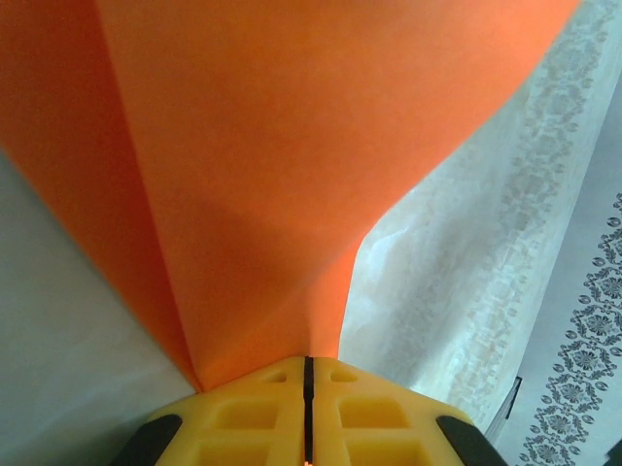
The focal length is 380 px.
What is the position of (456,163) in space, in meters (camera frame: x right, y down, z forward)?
(0.055, -0.026, 0.138)

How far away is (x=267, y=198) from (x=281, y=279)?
0.061 ft

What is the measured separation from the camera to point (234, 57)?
56mm

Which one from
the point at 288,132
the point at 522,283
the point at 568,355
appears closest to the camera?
the point at 288,132

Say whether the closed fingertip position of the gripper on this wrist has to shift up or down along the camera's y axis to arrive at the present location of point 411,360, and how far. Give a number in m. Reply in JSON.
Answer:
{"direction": "down", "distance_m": 0.019}

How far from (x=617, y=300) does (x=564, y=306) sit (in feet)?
0.21

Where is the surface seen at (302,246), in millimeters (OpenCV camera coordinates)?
(0, 2, 81)

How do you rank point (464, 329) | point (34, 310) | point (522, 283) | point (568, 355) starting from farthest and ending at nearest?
point (568, 355) → point (522, 283) → point (464, 329) → point (34, 310)

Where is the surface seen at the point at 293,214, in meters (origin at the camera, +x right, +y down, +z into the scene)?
(-0.002, -0.004, 0.075)

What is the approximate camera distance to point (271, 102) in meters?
0.06

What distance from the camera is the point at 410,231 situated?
125mm

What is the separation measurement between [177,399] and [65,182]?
44 millimetres

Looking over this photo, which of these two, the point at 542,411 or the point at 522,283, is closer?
the point at 522,283

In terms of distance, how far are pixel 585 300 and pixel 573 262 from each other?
57 millimetres

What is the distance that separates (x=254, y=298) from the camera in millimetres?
75

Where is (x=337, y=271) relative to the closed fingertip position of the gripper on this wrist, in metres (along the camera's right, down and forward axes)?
(0.007, -0.026, 0.001)

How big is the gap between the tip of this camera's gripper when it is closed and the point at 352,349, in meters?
0.03

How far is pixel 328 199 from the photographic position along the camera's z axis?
82 millimetres

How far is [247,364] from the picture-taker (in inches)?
3.13

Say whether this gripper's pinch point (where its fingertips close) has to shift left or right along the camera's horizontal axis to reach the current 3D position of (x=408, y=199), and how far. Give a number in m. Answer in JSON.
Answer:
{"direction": "right", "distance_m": 0.031}

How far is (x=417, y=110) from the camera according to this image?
0.10 m

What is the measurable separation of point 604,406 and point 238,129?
71.7 cm

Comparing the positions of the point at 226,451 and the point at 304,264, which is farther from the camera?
the point at 304,264

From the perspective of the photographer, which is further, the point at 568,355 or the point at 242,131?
the point at 568,355

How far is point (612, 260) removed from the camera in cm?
52.6

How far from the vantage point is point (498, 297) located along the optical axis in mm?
267
